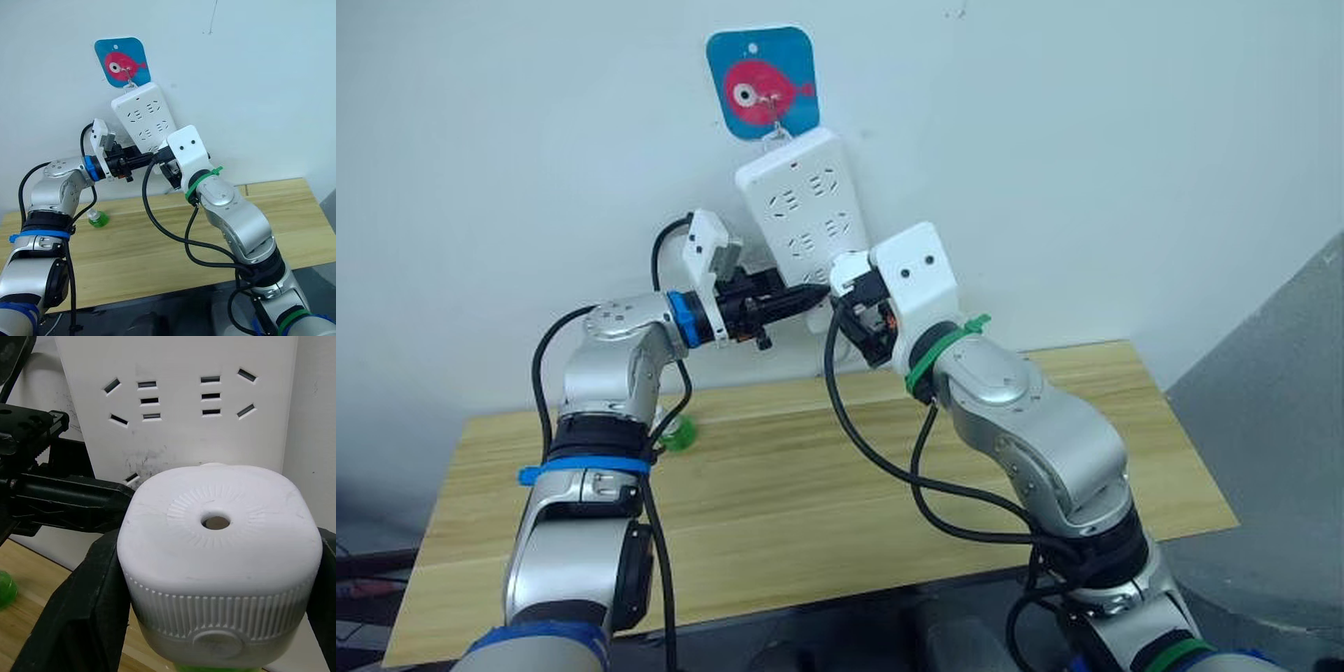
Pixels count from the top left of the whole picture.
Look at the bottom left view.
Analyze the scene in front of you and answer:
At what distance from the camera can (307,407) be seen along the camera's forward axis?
13.7cm

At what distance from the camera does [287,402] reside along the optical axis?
4.43 inches

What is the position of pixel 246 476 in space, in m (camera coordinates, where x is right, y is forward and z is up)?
(0.027, 0.094, 0.009)

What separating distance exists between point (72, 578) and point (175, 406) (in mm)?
77

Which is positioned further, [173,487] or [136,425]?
[136,425]

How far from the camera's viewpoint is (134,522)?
0.080 meters

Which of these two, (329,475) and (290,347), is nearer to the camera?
(290,347)

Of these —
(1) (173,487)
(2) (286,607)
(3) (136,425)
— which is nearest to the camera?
(2) (286,607)

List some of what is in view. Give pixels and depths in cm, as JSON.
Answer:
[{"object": "mosquito repellent heater", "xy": [218, 559], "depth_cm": 6.7}]

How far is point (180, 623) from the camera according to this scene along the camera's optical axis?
0.070m

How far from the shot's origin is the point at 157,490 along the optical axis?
0.093 meters

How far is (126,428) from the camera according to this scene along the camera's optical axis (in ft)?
0.396

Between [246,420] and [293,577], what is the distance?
73 mm

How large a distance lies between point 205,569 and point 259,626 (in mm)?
21

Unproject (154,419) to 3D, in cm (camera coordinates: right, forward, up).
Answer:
(-0.5, 11.6, 3.6)

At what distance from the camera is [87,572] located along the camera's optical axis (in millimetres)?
70

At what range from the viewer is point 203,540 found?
2.87 inches

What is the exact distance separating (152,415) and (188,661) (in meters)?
0.091
